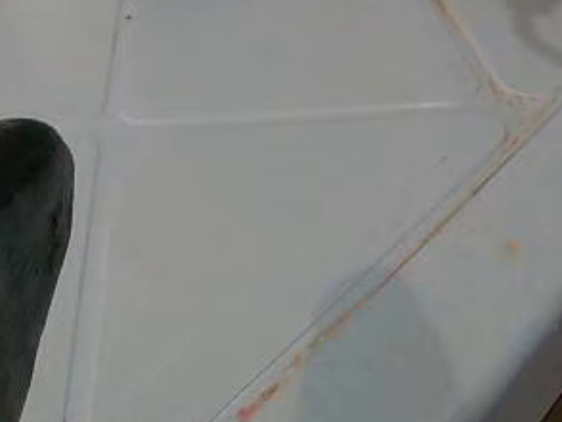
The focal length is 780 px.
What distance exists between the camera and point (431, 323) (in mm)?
165

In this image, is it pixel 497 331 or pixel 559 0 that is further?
pixel 559 0

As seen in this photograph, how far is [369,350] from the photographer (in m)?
0.162

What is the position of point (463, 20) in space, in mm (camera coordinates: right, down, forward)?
(59, -62, 246)

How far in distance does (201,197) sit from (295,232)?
28 mm

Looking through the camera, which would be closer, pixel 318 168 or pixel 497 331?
pixel 497 331

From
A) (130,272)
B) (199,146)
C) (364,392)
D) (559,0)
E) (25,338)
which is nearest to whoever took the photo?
(25,338)

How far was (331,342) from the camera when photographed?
0.165 metres

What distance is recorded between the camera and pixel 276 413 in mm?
155

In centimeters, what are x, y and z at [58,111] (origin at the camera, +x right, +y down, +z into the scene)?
(-6.9, -3.1, 23.7)

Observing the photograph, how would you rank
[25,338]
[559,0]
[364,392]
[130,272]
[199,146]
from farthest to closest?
[559,0]
[199,146]
[130,272]
[364,392]
[25,338]

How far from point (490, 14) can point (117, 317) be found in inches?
5.97

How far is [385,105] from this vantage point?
21.9cm

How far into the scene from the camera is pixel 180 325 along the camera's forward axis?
0.566ft

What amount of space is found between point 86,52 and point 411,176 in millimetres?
127

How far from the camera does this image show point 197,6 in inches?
10.81

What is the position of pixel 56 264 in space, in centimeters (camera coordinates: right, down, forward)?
(-2.8, 0.7, 9.9)

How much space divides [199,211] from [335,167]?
0.037m

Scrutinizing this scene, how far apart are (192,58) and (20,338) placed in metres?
0.178

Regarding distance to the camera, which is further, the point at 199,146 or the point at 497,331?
the point at 199,146

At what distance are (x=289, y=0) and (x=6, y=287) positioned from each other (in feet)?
0.692

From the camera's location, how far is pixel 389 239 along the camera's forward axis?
0.183m

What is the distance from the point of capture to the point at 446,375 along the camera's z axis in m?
0.156
